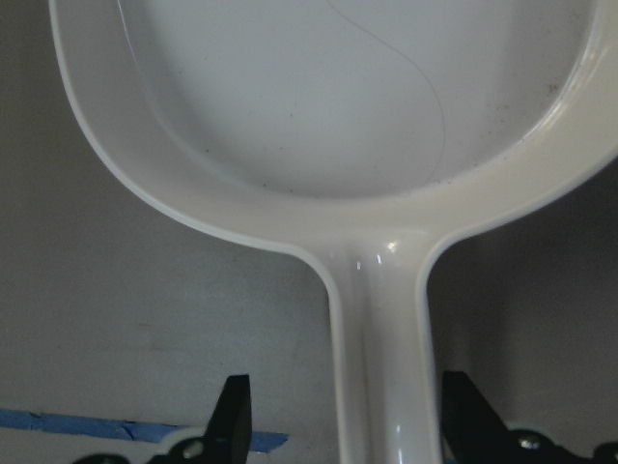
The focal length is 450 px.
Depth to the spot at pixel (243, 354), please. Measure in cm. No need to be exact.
21
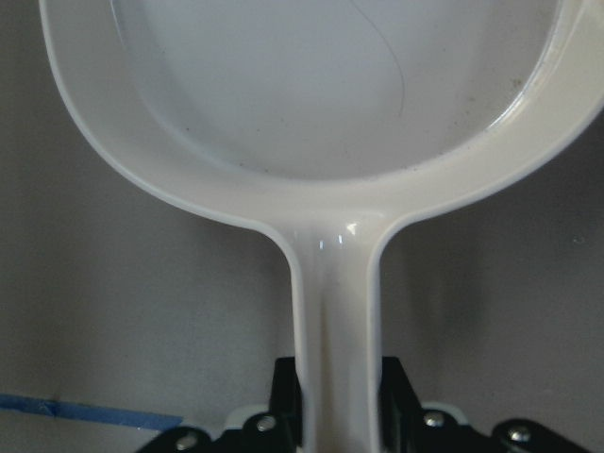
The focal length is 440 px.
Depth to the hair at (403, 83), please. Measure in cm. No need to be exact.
19
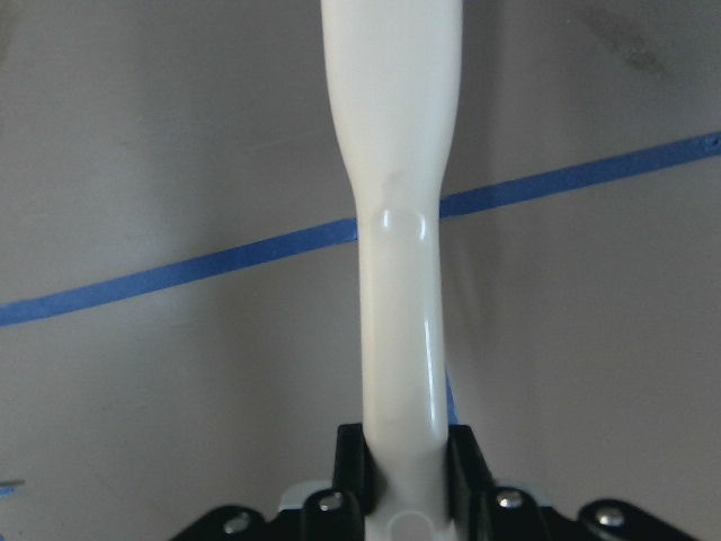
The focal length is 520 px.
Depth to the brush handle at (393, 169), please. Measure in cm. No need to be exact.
15
